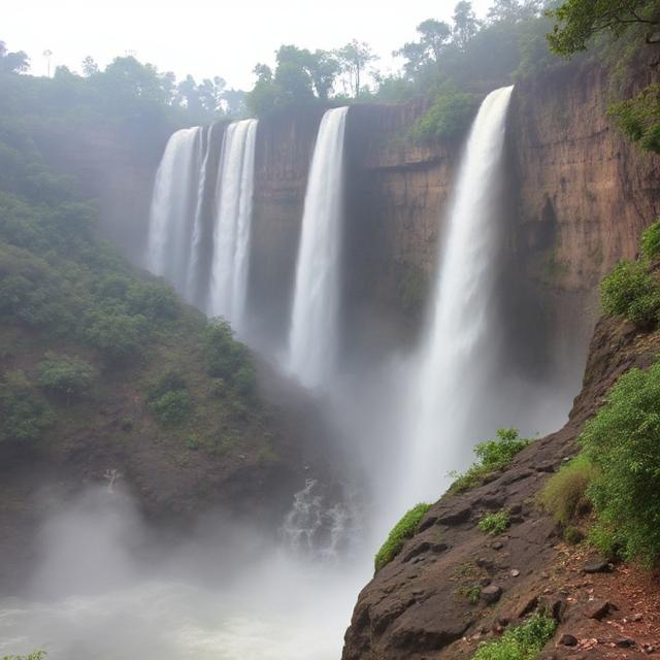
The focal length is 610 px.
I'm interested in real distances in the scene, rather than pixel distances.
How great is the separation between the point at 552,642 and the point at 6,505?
2050 cm

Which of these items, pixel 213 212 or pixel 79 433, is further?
pixel 213 212

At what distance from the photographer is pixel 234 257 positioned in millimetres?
36469

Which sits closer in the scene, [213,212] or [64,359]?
[64,359]

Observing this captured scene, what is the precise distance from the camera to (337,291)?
31734 millimetres

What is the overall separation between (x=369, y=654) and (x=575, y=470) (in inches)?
146

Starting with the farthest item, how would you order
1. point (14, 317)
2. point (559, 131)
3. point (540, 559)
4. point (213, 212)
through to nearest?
point (213, 212) > point (14, 317) > point (559, 131) > point (540, 559)

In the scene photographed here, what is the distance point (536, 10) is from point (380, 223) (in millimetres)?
17775

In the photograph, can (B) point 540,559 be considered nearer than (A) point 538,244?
Yes

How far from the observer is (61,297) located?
2769 cm

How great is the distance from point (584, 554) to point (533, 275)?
1749cm

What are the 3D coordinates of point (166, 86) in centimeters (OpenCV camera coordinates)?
(-1837, -2741, 6831)

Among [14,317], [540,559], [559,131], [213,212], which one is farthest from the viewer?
[213,212]

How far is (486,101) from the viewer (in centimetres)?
2434

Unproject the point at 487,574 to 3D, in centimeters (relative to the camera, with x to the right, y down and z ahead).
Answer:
(199, 310, 770)

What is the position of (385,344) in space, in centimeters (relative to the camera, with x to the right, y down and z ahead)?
(275, 74, 3027)

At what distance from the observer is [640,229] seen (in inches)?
706

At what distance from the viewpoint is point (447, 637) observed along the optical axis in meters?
7.16

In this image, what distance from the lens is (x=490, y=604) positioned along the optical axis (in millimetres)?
7234

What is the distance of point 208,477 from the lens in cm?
2273

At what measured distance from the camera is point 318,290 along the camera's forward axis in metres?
31.8

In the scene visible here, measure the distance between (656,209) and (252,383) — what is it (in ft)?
54.9

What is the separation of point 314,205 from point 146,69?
26098 millimetres
